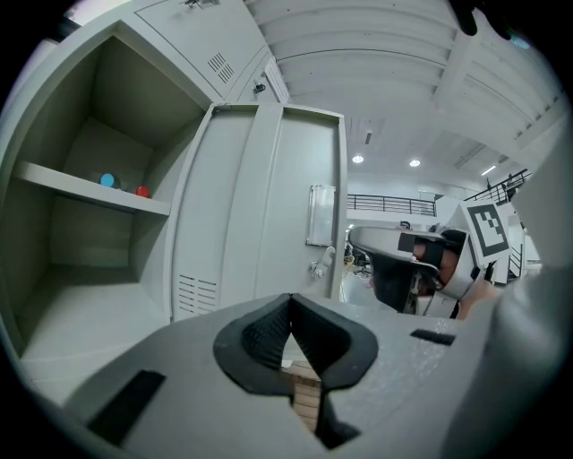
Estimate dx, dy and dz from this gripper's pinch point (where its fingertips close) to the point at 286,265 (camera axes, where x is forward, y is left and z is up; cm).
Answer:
(7.4, 1.0, 0.0)

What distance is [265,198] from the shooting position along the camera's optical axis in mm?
186

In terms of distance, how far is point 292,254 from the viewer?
18.6 centimetres

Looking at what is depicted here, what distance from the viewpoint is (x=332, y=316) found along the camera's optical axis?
69 millimetres

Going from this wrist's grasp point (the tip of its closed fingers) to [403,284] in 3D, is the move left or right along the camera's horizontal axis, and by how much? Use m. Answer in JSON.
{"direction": "right", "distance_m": 0.125}

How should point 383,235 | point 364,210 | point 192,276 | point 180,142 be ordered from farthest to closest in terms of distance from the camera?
point 364,210, point 180,142, point 192,276, point 383,235

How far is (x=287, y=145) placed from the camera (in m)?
0.203

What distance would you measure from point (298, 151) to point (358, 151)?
640.3 centimetres

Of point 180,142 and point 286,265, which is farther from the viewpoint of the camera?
point 180,142

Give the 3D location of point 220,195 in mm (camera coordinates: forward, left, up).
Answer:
(188, 100, 47)

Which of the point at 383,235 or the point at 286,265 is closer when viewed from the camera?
the point at 383,235

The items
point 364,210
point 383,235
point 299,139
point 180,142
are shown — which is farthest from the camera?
point 364,210

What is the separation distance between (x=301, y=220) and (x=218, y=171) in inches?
5.93

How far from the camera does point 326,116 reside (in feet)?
0.674

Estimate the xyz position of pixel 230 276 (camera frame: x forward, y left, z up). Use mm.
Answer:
(172, 78, -67)

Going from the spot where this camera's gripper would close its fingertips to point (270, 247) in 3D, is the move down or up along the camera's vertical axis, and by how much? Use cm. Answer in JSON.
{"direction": "up", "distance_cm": 2.5}

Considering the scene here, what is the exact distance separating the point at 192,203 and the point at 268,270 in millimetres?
155

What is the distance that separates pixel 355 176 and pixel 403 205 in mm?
2876

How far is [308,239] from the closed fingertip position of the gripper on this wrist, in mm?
89

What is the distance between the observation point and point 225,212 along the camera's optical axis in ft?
0.608

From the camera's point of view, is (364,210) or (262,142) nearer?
(262,142)

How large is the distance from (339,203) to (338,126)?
0.151 metres

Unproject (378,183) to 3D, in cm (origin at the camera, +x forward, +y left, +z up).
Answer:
(588.7, -454.1, 221.9)

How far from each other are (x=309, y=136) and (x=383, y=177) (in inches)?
304.85

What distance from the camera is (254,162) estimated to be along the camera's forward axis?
190mm

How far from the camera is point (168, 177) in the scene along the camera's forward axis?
23.5 centimetres

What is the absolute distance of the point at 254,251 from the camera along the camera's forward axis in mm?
178
